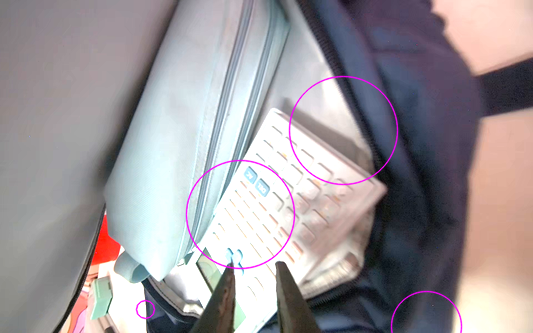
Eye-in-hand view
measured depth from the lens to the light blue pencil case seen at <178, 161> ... 0.131 meters.
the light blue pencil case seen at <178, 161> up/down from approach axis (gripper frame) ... 0.032 meters up.
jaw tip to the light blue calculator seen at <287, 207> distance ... 0.043 meters.
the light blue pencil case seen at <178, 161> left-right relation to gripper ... Left.
